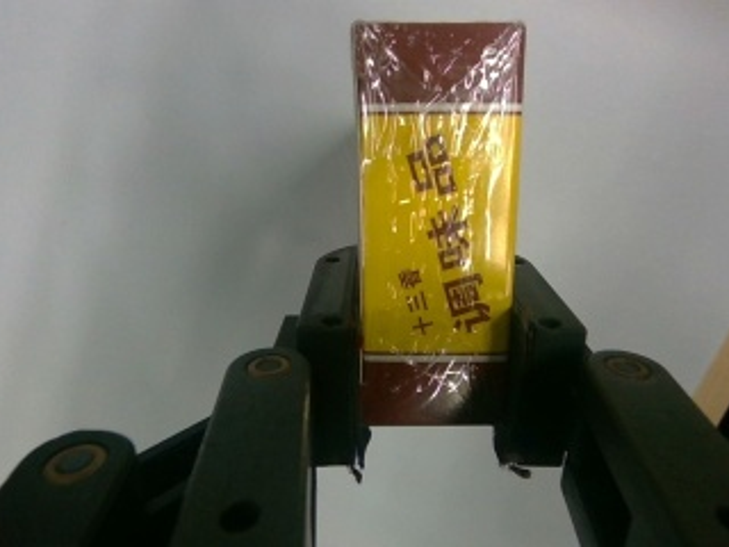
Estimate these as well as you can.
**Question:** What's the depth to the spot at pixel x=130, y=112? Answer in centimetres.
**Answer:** It's about 19.5 cm away.

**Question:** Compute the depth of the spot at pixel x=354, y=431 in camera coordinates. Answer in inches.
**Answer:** I'd estimate 3.1 in.

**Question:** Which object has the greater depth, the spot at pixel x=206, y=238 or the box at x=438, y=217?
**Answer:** The spot at pixel x=206, y=238 is more distant.

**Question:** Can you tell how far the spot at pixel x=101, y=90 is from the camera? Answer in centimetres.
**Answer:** It's about 19.4 cm away.

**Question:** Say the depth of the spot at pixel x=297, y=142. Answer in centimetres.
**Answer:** Around 19.6 cm.

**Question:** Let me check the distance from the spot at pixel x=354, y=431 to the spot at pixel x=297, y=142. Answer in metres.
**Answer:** About 0.142 m apart.

